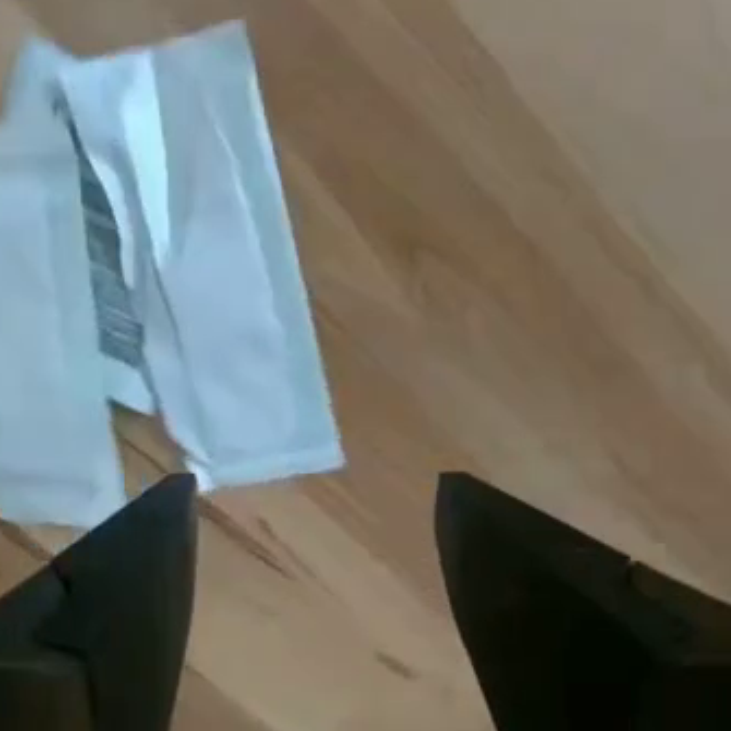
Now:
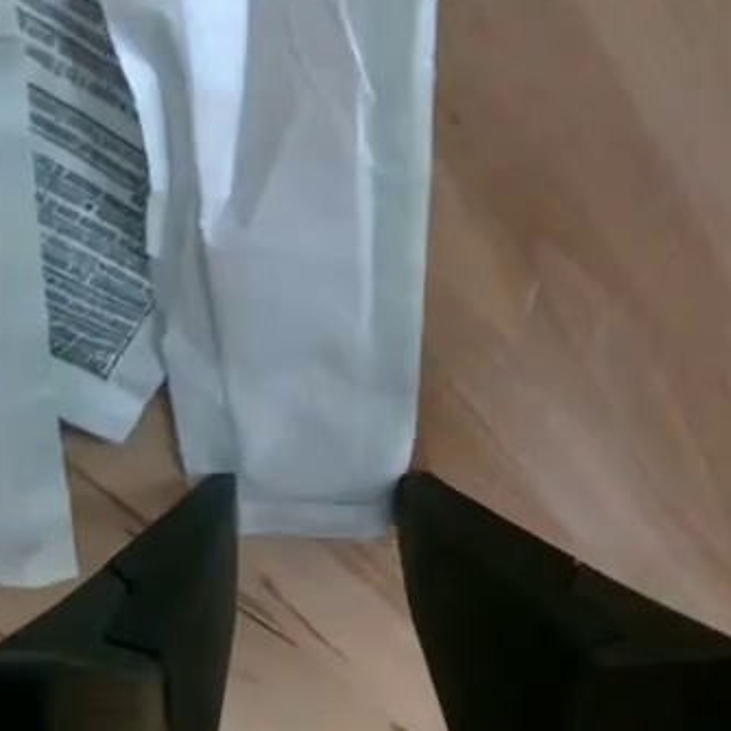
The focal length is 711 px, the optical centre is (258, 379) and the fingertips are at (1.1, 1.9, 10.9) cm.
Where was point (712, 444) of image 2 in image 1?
[575, 389]
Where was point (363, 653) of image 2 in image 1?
[343, 586]
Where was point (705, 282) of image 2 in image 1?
[540, 272]
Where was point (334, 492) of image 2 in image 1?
[283, 442]
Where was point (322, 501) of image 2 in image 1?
[279, 451]
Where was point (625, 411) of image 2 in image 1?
[504, 367]
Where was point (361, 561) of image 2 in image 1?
[330, 501]
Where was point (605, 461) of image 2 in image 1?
[497, 406]
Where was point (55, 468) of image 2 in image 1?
[106, 432]
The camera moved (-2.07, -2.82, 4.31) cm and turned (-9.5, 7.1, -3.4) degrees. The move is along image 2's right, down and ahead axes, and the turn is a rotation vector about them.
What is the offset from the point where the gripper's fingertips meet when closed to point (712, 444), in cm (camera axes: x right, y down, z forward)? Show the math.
In image 1: (575, 389)
Lens distortion: small
Without the rotation = (575, 389) rotated by (9.5, -7.1, 3.4) degrees = (479, 288)
Parallax in x = 479 - 712 = -233 px
Pixels from centre = 479 - 258 = 221 px
Depth = (focal length · move right - pixels from centre · move ahead) / parallax = (711 · (-2.07) - 221 · 4.31) / (-233) = (-1471.77 - 952.51) / (-233) = -2424.28 / (-233) = 10.4 cm
Right of the camera = (x - centre x) · depth / focal length = (712 - 258) · 10.4 / 711 = 6.6 cm
Down from the camera = (y - centre y) · depth / focal length = (444 - 379) · 10.4 / 711 = 1.0 cm
Offset = (right, down, depth) - fingertips = (6.6, 1.0, 10.4) - (1.1, 1.9, 10.9) = (5.5, -0.9, -0.5) cm
Between the fingers? no
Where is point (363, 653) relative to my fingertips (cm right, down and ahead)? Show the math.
In image 1: (343, 586)
Lens distortion: small
Without the rotation = (343, 586) rotated by (9.5, -7.1, 3.4) degrees = (245, 464)
Parallax in y = 464 - 653 = -189 px
Pixels from centre = 464 - 379 = 85 px
Depth = (focal length · move down - pixels from centre · move ahead) / parallax = (711 · (-2.82) - 85 · 4.31) / (-189) = (-2005.02 - 366.35) / (-189) = -2371.37 / (-189) = 12.5 cm
Right of the camera = (x - centre x) · depth / focal length = (363 - 258) · 12.5 / 711 = 1.8 cm
Down from the camera = (y - centre y) · depth / focal length = (653 - 379) · 12.5 / 711 = 4.8 cm
Offset = (right, down, depth) - fingertips = (1.8, 4.8, 12.5) - (1.1, 1.9, 10.9) = (0.7, 2.9, 1.6) cm
Between the fingers? no
